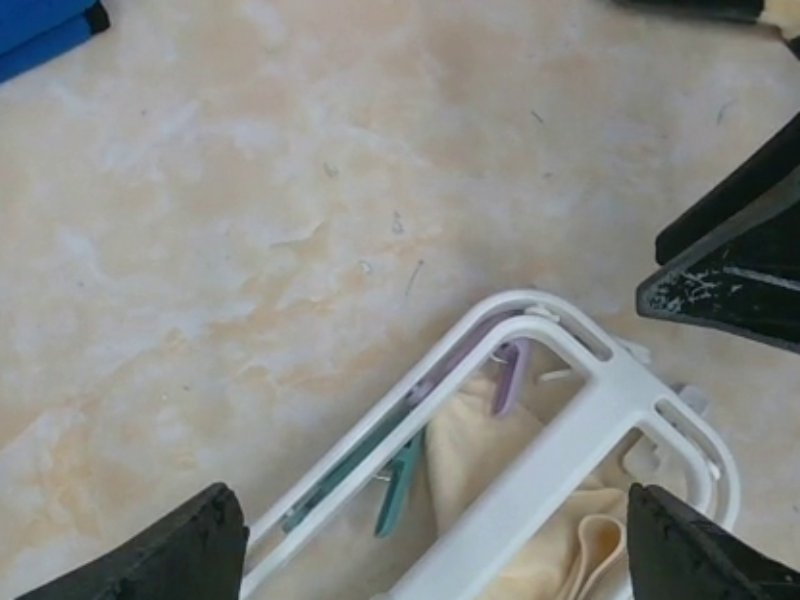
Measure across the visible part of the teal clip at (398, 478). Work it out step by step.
Actual size ≈ 4.3 cm
Opposite edges: (377, 537), (413, 437)
Apparent size = √((413 − 377)² + (537 − 437)²) = 106 px
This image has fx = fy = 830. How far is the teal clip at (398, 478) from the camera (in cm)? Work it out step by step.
Distance from the camera = focal length × actual size ÷ apparent size = 830 × 4.3 ÷ 106 = 33.7 cm
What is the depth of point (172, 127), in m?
0.36
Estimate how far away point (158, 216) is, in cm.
35.0
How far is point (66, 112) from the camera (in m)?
0.35
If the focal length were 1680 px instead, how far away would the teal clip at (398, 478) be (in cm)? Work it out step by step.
Distance from the camera = focal length × actual size ÷ apparent size = 1680 × 4.3 ÷ 106 = 68.2 cm
